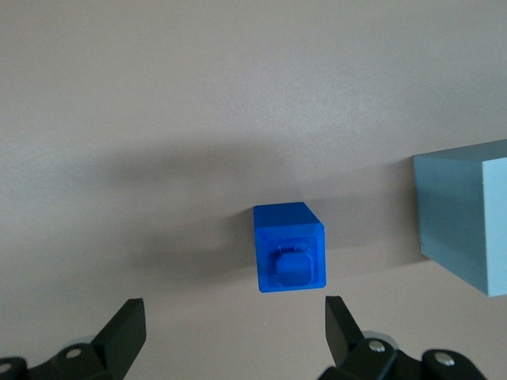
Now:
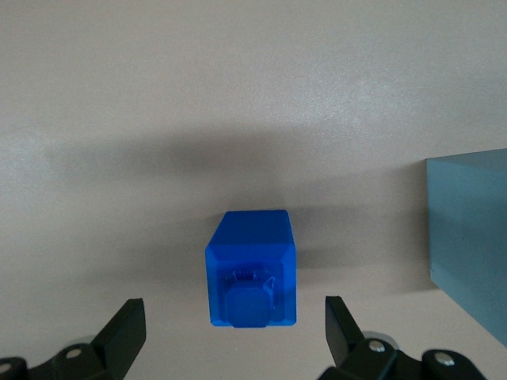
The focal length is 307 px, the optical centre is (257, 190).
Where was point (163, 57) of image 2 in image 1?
[199, 80]
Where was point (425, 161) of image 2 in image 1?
[413, 157]
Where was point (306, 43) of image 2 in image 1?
[316, 66]
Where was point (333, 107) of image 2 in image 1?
[339, 117]
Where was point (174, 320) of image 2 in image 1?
[211, 302]
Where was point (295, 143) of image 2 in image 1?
[310, 147]
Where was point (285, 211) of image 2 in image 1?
[304, 203]
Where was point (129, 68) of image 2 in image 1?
[171, 89]
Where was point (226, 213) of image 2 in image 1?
[254, 207]
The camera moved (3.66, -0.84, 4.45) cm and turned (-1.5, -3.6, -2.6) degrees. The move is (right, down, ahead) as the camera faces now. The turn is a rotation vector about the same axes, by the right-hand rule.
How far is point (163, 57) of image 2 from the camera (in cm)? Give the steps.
Match in image 1: (199, 80)
Lens distortion: small
With the camera's turn undone = (199, 80) rotated by (1.5, 3.6, 2.6) degrees = (224, 70)
Parallax in x = 224 − 163 = 61 px
Pixels from centre = 224 − 257 = -33 px
Depth = (focal length × move right − pixels from centre × move ahead) / parallax = (307 × 3.66 − (-33) × 4.45) / 61 = (1123.62 − (-146.85)) / 61 = 1270.47 / 61 = 20.8 cm
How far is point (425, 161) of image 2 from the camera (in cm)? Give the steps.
Match in image 1: (413, 157)
Lens distortion: small
With the camera's turn undone = (413, 157) rotated by (1.5, 3.6, 2.6) degrees = (440, 155)
Parallax in x = 440 − 425 = 15 px
Pixels from centre = 440 − 257 = 183 px
Depth = (focal length × move right − pixels from centre × move ahead) / parallax = (307 × 3.66 − 183 × 4.45) / 15 = (1123.62 − 814.35) / 15 = 309.27 / 15 = 20.6 cm
